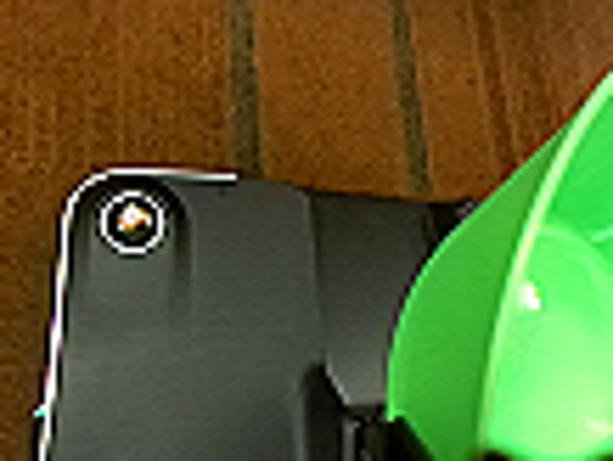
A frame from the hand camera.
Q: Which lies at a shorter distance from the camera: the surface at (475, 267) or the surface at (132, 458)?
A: surface at (475, 267)
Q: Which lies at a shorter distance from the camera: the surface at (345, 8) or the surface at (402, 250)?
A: surface at (402, 250)
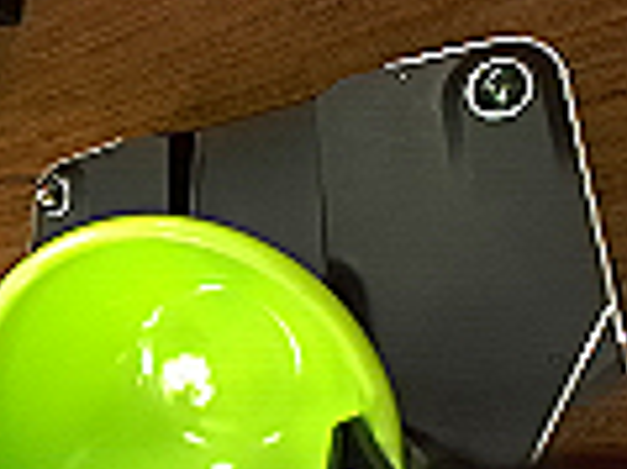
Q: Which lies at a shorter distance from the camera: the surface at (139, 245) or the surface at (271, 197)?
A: surface at (139, 245)
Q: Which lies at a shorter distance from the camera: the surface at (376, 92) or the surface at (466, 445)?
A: surface at (466, 445)
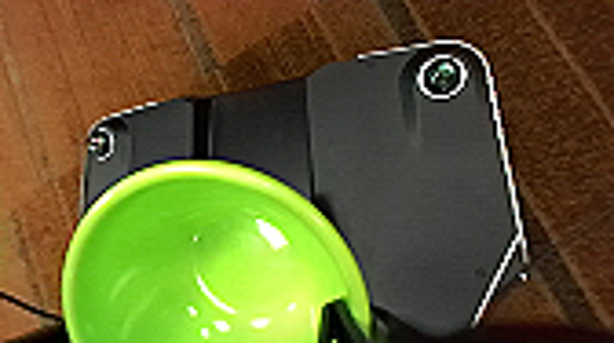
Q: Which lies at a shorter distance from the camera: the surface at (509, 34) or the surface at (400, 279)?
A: surface at (400, 279)
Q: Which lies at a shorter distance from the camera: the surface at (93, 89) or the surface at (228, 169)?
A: surface at (228, 169)
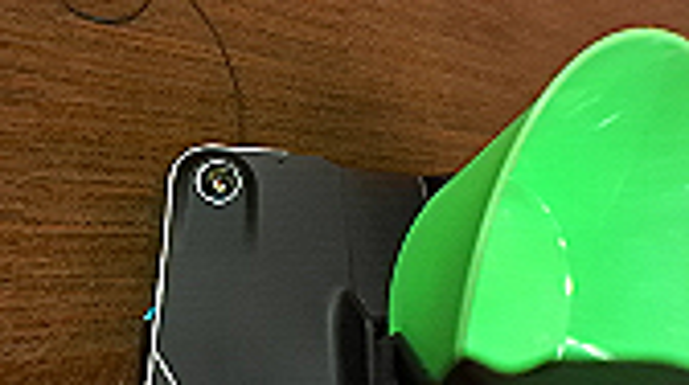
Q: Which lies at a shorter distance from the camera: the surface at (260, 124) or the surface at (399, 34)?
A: surface at (260, 124)
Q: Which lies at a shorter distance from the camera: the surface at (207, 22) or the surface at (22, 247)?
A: surface at (22, 247)
